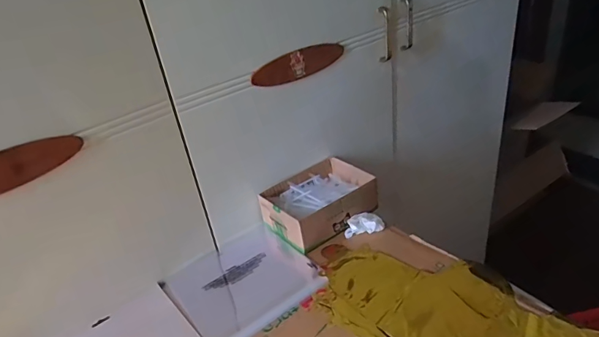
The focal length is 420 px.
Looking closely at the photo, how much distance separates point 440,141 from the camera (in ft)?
4.722

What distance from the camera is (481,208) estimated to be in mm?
1470

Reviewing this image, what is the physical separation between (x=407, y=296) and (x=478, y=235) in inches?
40.86

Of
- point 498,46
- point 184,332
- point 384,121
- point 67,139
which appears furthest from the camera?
point 498,46

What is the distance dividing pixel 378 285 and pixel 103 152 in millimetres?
476

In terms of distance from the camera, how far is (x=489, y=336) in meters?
0.536

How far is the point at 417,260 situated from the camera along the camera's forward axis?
0.671 meters

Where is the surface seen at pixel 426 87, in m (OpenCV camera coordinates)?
(0.420, -0.268, 1.390)

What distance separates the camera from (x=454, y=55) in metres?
1.308

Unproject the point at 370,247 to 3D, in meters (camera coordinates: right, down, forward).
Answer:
(0.119, 0.132, 0.708)

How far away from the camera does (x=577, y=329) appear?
0.537 m

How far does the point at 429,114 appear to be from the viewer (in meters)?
1.418

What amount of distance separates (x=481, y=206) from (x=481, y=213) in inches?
1.07

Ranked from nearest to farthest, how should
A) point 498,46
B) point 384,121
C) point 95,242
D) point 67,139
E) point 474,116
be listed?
point 67,139
point 95,242
point 384,121
point 498,46
point 474,116

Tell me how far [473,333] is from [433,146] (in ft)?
3.263

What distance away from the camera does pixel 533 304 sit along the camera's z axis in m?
0.580

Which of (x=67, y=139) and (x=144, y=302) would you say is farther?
(x=144, y=302)

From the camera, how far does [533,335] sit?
534 millimetres

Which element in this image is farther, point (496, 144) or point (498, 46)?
point (496, 144)

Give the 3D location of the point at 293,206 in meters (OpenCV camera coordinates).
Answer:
(-0.012, 0.069, 0.757)

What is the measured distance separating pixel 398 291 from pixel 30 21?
2.311 ft

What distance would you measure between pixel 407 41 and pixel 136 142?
0.562 meters

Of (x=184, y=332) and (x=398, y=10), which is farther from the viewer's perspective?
(x=398, y=10)
